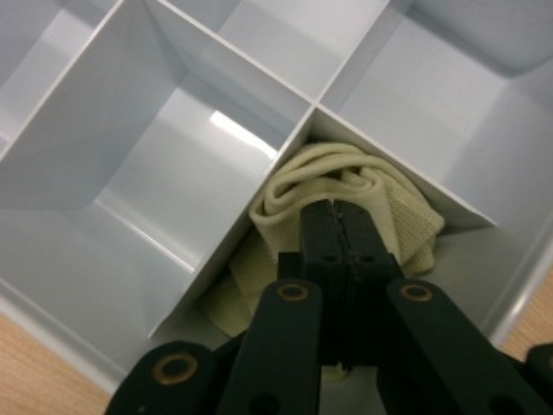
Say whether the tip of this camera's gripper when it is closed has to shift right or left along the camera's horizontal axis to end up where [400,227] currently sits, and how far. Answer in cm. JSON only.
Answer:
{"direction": "right", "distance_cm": 1.9}

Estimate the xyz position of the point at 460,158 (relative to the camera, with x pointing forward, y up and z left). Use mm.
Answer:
(149, 20, -76)

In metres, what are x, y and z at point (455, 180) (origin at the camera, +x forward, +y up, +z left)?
(0.146, 0.011, -0.072)

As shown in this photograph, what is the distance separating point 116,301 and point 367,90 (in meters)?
0.121

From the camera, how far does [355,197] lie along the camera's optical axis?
95 millimetres

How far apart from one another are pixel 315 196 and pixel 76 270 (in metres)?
0.070

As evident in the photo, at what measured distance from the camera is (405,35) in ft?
0.510

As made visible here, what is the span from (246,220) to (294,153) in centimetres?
2.5

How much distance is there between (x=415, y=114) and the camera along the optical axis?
0.153m

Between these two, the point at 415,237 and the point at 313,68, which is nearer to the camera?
the point at 415,237

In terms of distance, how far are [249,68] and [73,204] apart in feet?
0.290

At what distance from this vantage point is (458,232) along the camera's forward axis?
0.114 m

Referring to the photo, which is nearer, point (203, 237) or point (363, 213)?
point (363, 213)

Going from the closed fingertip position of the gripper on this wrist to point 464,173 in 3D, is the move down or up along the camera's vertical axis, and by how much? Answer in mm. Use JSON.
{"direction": "up", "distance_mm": 20}

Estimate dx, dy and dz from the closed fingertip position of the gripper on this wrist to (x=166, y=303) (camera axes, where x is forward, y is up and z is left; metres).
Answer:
(0.018, -0.026, 0.052)

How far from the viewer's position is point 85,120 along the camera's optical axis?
4.84 inches

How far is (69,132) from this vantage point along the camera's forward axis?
0.394ft

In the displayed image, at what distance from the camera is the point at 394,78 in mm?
154

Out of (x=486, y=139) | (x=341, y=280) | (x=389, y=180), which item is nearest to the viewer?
(x=341, y=280)

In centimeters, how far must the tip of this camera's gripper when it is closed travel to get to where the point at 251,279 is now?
3.2

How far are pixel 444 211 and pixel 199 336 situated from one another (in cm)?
7.9

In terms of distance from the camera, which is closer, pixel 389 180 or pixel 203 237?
pixel 389 180

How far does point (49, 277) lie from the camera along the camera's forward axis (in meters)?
0.097

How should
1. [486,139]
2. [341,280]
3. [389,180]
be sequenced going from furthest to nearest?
[486,139]
[389,180]
[341,280]

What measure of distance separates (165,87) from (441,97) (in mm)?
113

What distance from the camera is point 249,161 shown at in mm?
155

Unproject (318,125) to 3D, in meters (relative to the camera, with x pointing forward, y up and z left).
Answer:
(0.107, 0.024, -0.012)
